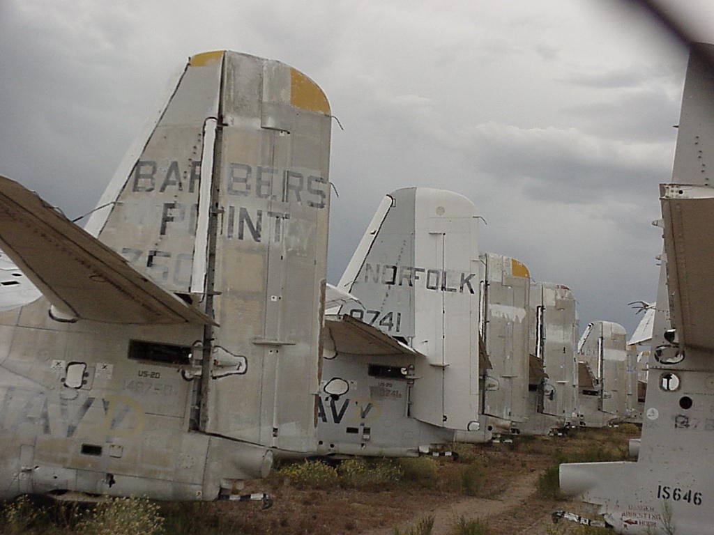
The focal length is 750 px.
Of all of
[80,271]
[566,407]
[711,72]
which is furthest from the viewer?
[566,407]

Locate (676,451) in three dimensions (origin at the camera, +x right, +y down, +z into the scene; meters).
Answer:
(3.16, 1.82, 7.39)

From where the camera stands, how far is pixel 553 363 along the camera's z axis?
969 inches

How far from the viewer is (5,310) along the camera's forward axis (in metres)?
7.70

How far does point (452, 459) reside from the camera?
686 inches

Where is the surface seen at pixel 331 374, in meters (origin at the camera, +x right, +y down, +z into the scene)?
(-0.44, 1.87, 13.05)

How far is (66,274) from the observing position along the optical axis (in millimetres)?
6344

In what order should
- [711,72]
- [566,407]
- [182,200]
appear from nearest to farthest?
[711,72], [182,200], [566,407]

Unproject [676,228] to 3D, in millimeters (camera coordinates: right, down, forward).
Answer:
(2298, -283, 5367)

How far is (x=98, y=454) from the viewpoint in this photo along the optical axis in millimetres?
6910

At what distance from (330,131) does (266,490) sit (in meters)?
5.94

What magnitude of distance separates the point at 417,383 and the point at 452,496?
197 centimetres

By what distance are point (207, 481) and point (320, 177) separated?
321 cm

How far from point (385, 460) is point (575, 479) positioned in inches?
246

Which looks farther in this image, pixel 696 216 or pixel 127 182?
pixel 127 182

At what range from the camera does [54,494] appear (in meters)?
6.91

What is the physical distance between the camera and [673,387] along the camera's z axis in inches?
297

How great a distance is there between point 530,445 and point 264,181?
692 inches

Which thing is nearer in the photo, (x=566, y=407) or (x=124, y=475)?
(x=124, y=475)

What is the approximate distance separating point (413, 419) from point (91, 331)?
7013 mm

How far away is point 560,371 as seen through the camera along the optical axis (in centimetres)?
2452

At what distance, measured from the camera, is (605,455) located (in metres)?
17.5

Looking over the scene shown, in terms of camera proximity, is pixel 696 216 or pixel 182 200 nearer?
pixel 696 216
